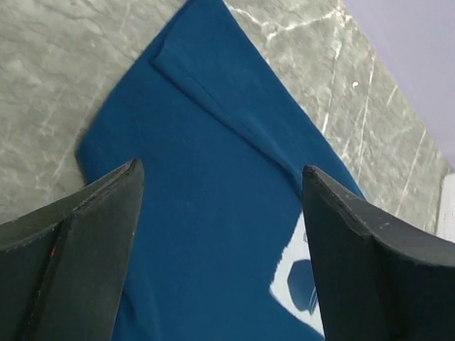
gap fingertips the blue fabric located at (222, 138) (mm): 226
